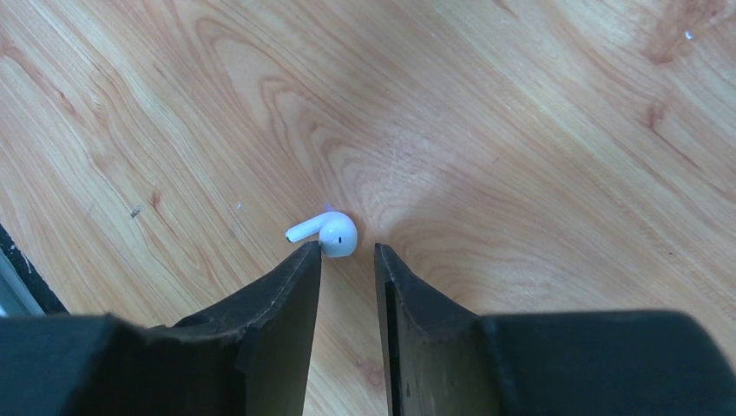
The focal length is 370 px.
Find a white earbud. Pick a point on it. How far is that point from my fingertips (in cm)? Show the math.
Where the fingertips would meet: pixel (349, 251), depth ≈ 14.9 cm
White earbud: pixel (333, 224), depth ≈ 15.3 cm
Ahead = object depth − fingertip depth = 15.3 − 14.9 = 0.4 cm
Right of the fingertips ≈ -0.7 cm
Down from the fingertips ≈ -1.0 cm
Straight-line distance = √(ahead² + right² + down²) = √(0.4² + (-0.7)² + (-1.0)²) = 1.3 cm
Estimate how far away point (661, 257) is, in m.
0.127
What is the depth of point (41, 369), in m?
0.031
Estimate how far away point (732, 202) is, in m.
0.120
